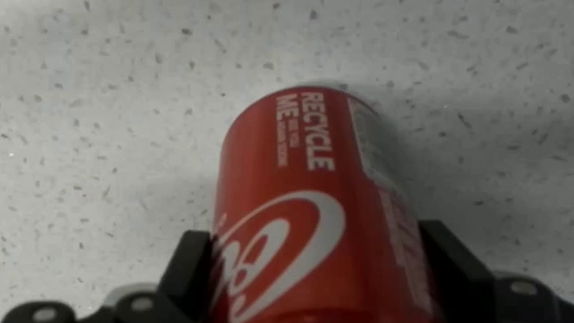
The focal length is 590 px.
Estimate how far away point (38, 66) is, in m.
0.20
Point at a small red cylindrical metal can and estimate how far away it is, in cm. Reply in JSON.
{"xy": [322, 303], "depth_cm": 11.9}
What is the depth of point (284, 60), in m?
0.19
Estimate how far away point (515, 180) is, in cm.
20.3
